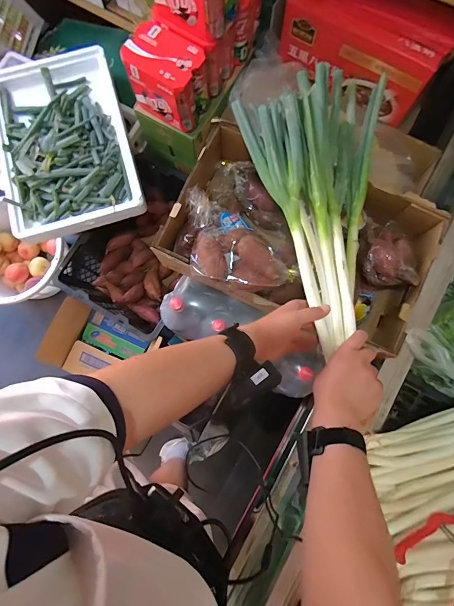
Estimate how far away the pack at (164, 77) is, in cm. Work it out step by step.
Edge pixels: (120, 49), (209, 101)
Real span ≈ 24.6 cm
Apparent span = √((209 - 120)² + (101 - 49)²) = 103 px
Focal length ≈ 340 px
Distance = focal length × real span / apparent span = 340 × 24.6 / 103 = 81.2 cm
